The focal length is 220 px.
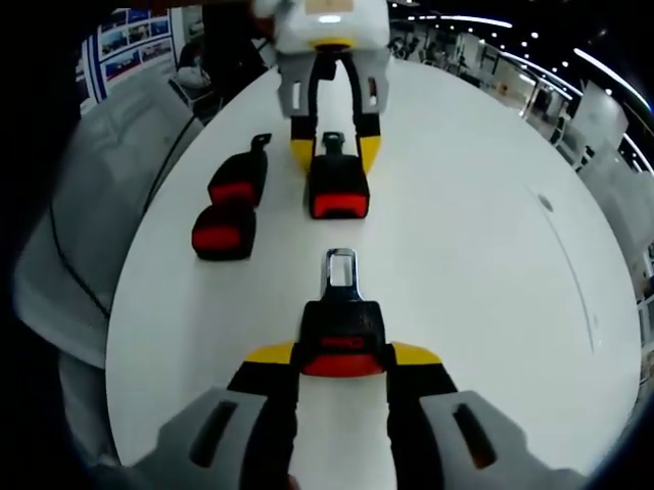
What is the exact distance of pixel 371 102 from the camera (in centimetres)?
15.0

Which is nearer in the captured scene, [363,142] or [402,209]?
[363,142]

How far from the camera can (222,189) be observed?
6.65 inches

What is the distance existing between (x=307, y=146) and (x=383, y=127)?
186 mm

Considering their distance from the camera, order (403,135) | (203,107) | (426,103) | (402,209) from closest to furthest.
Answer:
(402,209) → (403,135) → (426,103) → (203,107)

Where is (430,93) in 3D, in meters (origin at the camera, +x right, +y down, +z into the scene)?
(0.287, -0.470, 0.472)

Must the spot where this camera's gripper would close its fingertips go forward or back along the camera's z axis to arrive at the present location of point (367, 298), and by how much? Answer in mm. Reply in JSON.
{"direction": "forward", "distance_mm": 26}

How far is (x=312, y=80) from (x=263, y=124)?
0.656 ft

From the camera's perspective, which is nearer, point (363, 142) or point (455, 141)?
point (363, 142)

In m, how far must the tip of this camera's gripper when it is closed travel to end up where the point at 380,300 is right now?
0.047

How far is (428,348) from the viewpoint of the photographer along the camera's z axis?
131 mm

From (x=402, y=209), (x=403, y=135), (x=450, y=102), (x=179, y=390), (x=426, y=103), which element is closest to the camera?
(x=179, y=390)

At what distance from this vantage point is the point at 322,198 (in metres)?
0.169

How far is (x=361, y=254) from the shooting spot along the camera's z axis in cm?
17.1

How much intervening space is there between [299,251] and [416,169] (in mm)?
173

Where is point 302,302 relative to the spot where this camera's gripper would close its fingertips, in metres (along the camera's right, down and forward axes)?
(-0.026, -0.025, 0.024)

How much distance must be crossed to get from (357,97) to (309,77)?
0.044 metres

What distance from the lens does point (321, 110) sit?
1.072ft

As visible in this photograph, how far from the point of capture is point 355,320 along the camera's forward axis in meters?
0.118

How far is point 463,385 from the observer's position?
11.4cm

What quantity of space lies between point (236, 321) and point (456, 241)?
7.81 inches

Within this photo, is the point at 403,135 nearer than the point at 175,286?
No

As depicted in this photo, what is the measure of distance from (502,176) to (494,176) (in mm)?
25

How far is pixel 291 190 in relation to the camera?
0.209 meters

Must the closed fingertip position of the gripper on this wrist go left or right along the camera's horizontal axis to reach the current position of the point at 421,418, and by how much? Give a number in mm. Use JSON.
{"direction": "right", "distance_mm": 22}

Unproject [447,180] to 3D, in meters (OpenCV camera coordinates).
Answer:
(0.138, -0.086, 0.230)

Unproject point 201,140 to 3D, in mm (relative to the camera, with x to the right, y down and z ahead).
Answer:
(-227, -190, 285)
